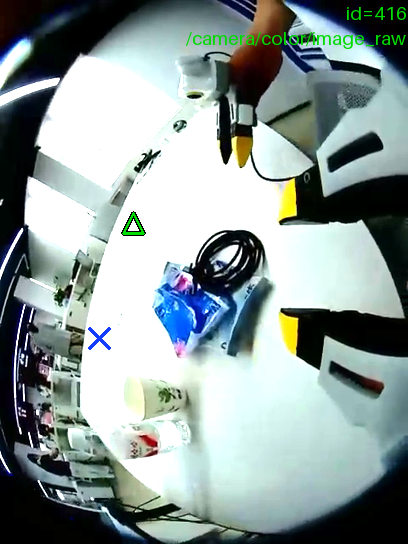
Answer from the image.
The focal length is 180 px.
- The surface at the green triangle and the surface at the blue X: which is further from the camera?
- The surface at the green triangle
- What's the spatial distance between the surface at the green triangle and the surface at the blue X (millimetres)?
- 543 mm
